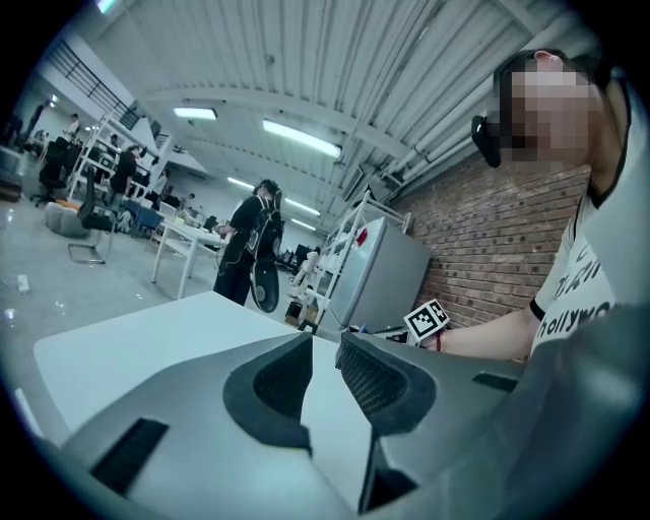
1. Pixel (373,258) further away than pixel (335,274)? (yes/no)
no
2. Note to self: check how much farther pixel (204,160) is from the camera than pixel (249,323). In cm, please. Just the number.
299
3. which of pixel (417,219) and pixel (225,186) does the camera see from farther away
pixel (225,186)
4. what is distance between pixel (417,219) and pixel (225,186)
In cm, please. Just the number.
480
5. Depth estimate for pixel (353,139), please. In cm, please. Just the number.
200
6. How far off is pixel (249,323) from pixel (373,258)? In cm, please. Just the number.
89
